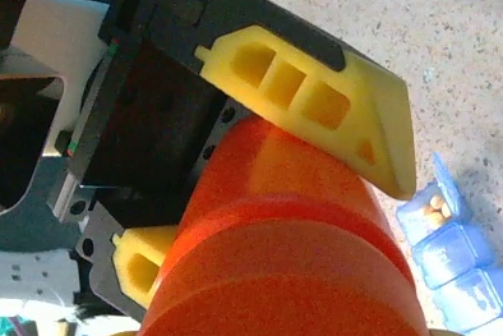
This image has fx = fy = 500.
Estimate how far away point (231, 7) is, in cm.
12.8
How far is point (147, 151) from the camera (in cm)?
16.9
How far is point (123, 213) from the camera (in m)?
0.156
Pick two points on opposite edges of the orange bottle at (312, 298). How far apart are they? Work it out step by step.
True size ≈ 4.2 cm
Opposite edges: (153, 298), (416, 298)
Apparent size = 416 − 153 = 263 px
